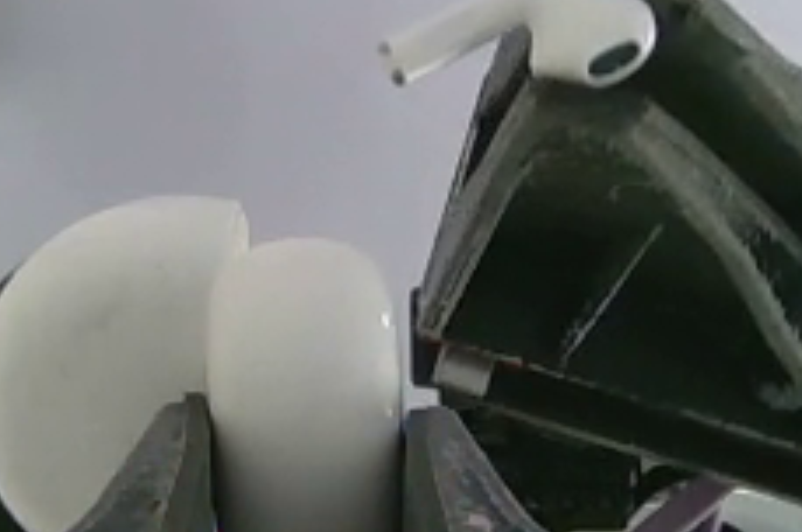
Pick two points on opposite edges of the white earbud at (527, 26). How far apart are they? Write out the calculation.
Actual size ≈ 2.8 cm
Edge pixels: (415, 24), (653, 29)
Size in pixels = √((653 - 415)² + (29 - 24)²) = 238 px
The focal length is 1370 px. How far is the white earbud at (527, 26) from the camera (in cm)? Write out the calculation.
Depth = focal length × actual size / size in pixels = 1370 × 2.8 / 238 = 16.1 cm
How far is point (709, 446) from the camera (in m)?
0.241
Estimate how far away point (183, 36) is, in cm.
81.5
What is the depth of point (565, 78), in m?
0.162
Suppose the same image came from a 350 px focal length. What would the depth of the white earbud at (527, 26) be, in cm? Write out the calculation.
Depth = focal length × actual size / size in pixels = 350 × 2.8 / 238 = 4.1 cm
